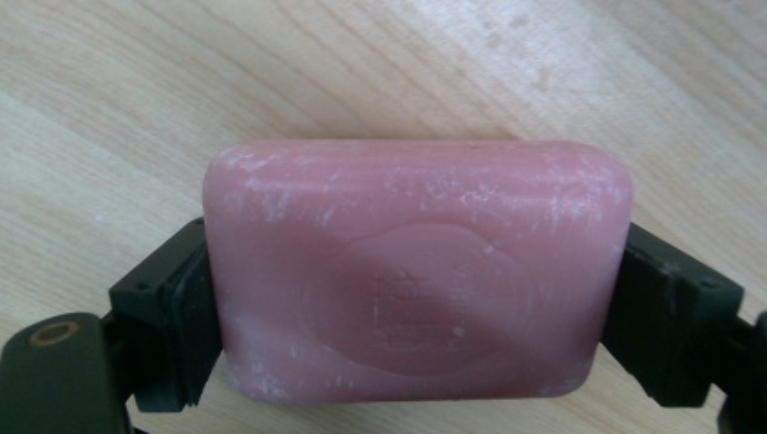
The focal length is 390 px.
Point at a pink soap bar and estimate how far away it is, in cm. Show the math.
Location: (416, 257)
Edges: (214, 272), (615, 272)
Span in pixels = 615 - 214 = 401 px
Physical span ≈ 7.1 cm
Distance = focal length * physical span / span in pixels = 390 * 7.1 / 401 = 6.9 cm
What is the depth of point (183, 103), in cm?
9.4
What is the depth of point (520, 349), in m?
0.072
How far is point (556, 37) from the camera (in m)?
0.091
